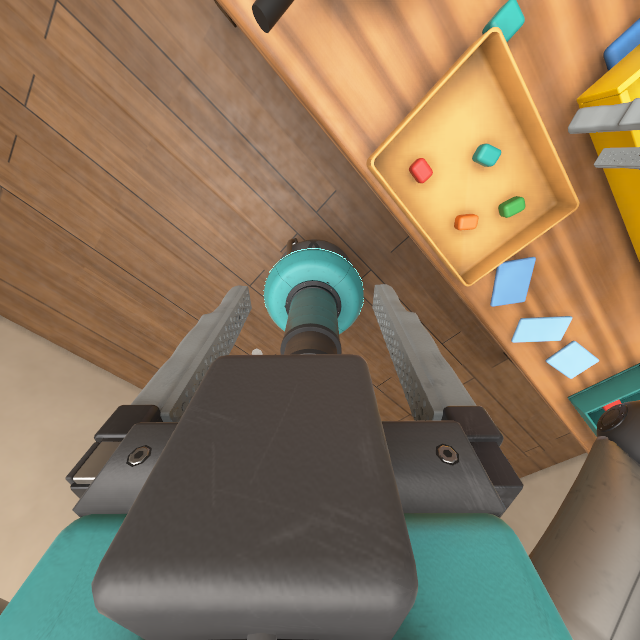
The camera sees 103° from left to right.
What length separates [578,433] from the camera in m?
0.70

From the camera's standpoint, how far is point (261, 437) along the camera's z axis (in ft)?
0.12

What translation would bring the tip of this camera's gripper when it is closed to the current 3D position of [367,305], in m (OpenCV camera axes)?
(0.254, -0.060, 1.162)

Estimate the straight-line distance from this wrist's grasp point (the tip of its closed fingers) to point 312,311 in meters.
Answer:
0.52

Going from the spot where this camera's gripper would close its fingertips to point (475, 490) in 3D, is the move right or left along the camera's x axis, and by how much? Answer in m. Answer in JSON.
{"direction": "right", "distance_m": 0.035}

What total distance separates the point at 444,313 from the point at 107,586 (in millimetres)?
1496

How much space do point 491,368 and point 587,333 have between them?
116.1 cm

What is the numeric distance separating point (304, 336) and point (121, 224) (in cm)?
109.3

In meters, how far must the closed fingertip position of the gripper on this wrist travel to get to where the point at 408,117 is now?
0.30

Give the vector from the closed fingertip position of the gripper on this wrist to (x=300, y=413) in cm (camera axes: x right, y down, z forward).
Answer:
(0.3, 3.0, -12.9)

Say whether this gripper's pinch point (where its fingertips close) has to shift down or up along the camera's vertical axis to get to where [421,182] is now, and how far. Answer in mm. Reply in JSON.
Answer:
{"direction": "up", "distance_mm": 183}

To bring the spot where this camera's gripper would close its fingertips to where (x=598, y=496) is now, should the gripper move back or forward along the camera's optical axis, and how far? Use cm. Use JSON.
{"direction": "forward", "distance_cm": 7.4}

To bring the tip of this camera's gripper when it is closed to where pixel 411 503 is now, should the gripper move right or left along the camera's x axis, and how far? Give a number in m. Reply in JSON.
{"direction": "right", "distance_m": 0.022}

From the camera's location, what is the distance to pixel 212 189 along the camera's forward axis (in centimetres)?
105.5

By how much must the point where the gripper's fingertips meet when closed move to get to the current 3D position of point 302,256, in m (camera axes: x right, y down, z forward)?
(-0.051, -0.191, 0.658)

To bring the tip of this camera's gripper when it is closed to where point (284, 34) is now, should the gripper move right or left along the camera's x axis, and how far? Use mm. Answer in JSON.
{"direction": "left", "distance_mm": 38}

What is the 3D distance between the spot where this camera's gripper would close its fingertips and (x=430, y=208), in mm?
336

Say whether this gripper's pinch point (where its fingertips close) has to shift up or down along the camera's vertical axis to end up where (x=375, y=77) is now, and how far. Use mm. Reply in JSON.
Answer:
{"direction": "up", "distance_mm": 297}

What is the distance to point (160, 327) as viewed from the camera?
1.40m

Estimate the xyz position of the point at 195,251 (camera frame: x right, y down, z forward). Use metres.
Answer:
(-0.582, -0.320, 1.187)
